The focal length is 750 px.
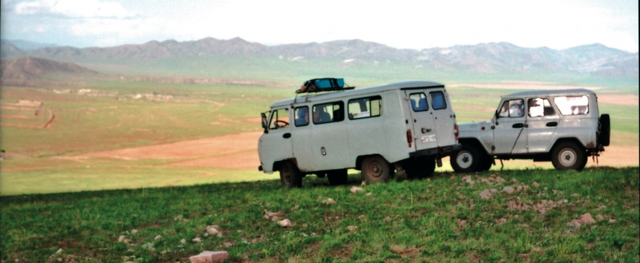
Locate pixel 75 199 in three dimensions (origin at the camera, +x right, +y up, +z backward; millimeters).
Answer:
(-8920, -2460, -27469)

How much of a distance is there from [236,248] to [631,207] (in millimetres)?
8576

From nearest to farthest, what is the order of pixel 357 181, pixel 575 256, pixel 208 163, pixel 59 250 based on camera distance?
pixel 575 256, pixel 59 250, pixel 357 181, pixel 208 163

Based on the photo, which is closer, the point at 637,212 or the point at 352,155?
the point at 637,212

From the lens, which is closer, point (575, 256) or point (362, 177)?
point (575, 256)

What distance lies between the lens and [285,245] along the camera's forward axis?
535 inches

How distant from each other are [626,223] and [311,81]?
10620 millimetres

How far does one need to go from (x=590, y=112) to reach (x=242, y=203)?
1055 centimetres

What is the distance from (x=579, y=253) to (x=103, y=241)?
31.9 ft

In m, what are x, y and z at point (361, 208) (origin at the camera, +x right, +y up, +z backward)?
(0.93, -1.71, -16.83)

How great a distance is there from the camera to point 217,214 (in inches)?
703

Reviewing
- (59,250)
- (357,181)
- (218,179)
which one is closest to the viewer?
(59,250)

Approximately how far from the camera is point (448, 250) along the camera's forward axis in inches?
488

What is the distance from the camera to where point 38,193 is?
35469mm

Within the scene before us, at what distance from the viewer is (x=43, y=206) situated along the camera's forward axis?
78.5 feet

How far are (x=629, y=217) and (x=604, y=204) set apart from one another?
4.28 ft

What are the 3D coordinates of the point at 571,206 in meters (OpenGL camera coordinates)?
(5.34, -1.60, -16.03)

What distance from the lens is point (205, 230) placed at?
16.0 meters

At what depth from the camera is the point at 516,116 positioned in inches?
907

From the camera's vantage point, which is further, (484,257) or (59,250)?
(59,250)

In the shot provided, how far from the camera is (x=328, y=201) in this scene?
1791 cm

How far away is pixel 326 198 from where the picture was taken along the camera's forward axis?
18.4 m

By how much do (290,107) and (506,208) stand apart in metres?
8.36
